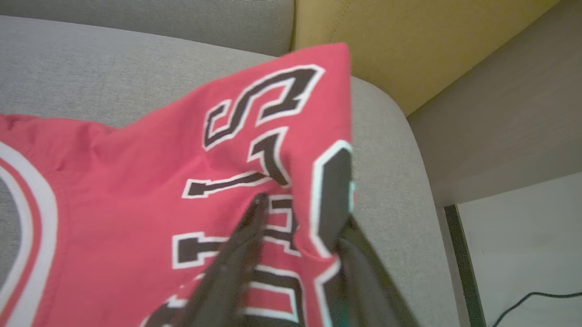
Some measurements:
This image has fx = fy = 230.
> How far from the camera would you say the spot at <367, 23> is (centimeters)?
33.5cm
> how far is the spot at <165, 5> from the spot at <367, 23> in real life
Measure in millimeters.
298mm
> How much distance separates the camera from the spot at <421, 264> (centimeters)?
21.9cm
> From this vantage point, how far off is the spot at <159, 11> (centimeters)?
35.3cm
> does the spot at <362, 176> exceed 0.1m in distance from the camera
yes
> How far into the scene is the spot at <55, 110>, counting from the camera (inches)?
7.0in
